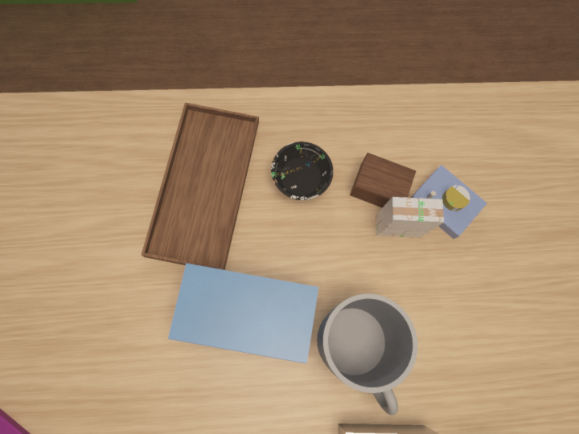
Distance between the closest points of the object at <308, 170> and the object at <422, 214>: 7 centimeters
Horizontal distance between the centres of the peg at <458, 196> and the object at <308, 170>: 19 centimeters
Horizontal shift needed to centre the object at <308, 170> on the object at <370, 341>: 21 centimeters
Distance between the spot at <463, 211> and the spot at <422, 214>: 10 centimeters
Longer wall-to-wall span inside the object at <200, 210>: 20 centimeters
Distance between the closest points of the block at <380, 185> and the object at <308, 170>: 3 centimeters
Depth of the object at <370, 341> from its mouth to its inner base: 9 centimeters
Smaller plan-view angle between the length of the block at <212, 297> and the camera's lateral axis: 10 degrees
